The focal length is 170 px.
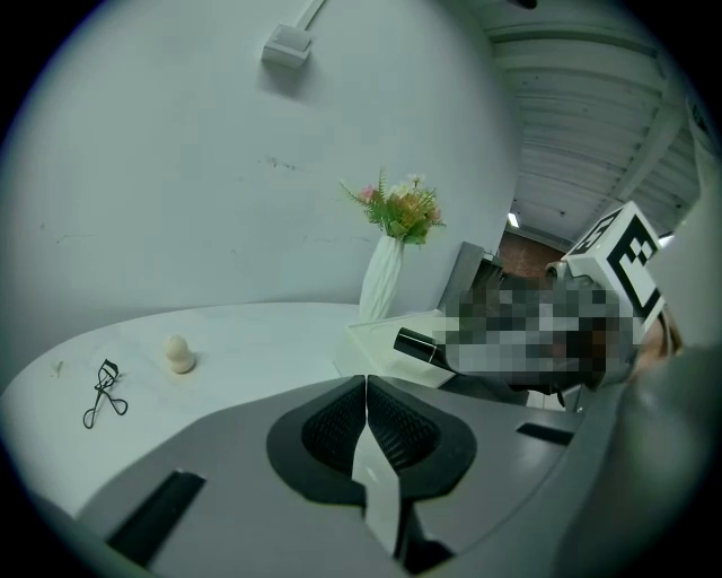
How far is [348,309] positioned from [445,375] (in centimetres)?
29.3

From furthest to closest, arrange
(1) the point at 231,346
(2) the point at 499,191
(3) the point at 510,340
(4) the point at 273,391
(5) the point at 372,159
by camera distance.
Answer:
(2) the point at 499,191, (5) the point at 372,159, (1) the point at 231,346, (4) the point at 273,391, (3) the point at 510,340

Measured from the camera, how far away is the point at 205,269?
27.2 centimetres

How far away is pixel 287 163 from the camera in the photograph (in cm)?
28.0

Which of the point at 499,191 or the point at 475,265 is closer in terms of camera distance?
the point at 475,265

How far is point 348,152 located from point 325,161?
0.064m

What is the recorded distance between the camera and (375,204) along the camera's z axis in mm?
277

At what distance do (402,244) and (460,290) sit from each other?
2.468 feet

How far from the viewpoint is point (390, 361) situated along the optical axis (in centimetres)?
21.3

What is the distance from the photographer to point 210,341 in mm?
228

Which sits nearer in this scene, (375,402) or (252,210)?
(375,402)

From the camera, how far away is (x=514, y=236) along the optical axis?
12.961ft

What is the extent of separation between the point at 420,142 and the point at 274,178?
459 millimetres

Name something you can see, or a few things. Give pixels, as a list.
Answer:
- eyelash curler (103, 392)

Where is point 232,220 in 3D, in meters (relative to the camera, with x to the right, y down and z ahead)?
(-0.253, -0.138, 0.272)

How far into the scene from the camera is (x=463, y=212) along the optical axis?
2.435ft

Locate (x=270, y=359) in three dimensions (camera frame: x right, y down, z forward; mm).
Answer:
(-148, 109, 243)

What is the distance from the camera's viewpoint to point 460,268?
34.55 inches
